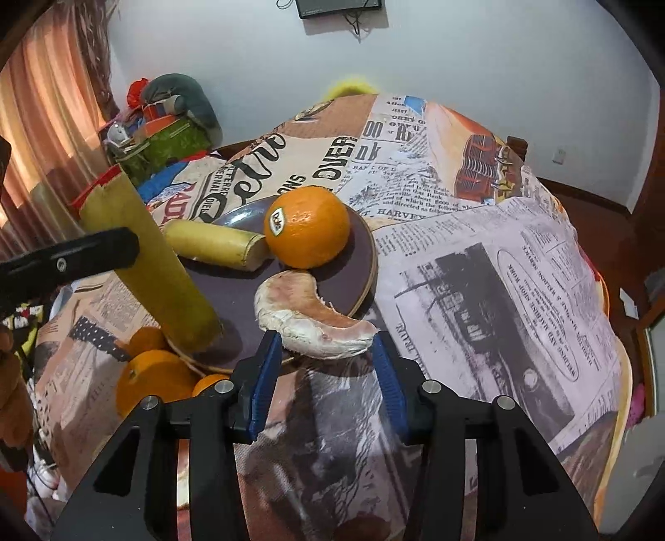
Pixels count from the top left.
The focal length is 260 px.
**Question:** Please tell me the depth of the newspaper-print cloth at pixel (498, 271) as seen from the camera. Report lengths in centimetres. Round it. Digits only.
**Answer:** 18

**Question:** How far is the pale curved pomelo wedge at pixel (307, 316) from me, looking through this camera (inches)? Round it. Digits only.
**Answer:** 6

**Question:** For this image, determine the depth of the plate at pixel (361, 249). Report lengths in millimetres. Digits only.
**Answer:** 198

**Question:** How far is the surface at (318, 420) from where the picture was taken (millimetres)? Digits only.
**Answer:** 129

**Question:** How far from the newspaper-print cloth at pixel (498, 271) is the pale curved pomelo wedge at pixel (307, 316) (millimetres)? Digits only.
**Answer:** 163

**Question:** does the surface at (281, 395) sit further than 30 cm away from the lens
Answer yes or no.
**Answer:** no

